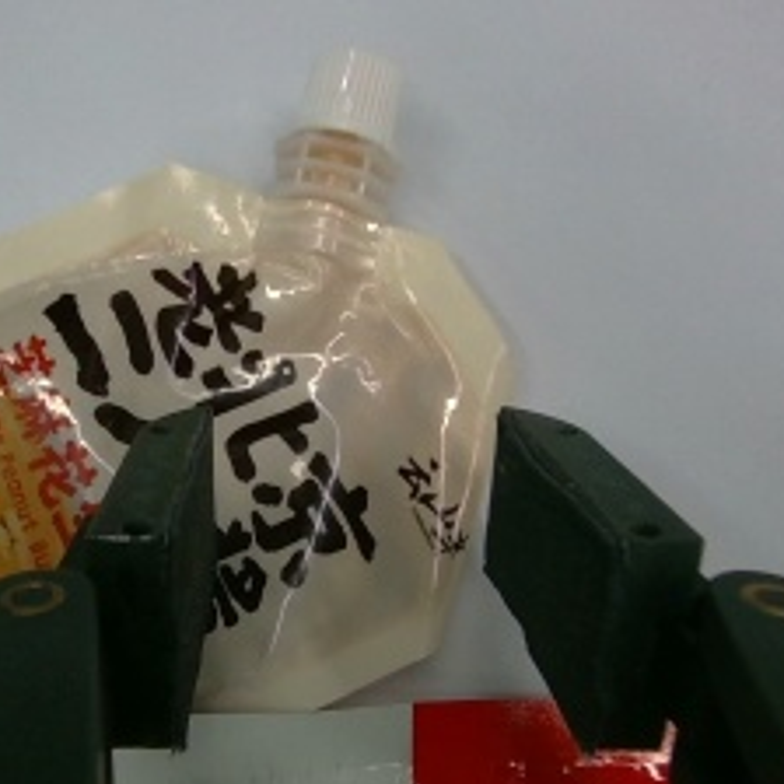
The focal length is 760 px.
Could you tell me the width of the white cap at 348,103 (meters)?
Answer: ~0.015 m
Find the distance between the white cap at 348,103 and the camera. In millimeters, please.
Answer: ~127 mm
